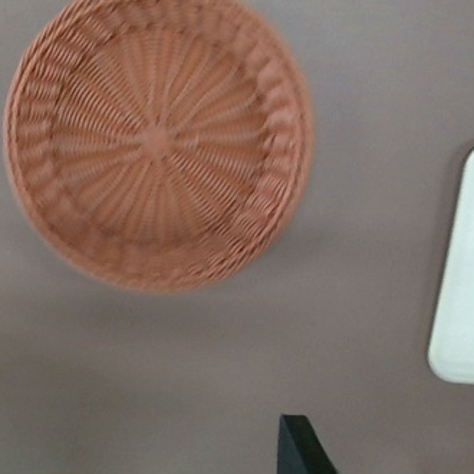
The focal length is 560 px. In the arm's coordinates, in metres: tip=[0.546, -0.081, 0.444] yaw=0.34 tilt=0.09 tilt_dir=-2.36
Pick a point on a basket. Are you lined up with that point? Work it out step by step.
Basket: at (158, 121)
Where the gripper would land: (181, 209)
Gap right in the image ≈ -0.023 m
Gap up in the image ≈ 0.091 m
Image right, in the arm's axes = (cos(yaw), sin(yaw)) = (cos(0.34), sin(0.34)) = (0.943, 0.333)
Image up, in the arm's axes = (-sin(yaw), cos(yaw)) = (-0.333, 0.943)
Move = gap right × image right + gap up × image up = -0.023 × (0.943, 0.333) + 0.091 × (-0.333, 0.943) = (-0.052, 0.078) m
Goal = tip + move = (0.546, -0.081) + (-0.052, 0.078) = (0.494, -0.003) m
Length of the move = √((-0.052)² + 0.078²) = 0.094 m
Lined up (within 0.02 m)? 0.094 ≥ 0.02, so no
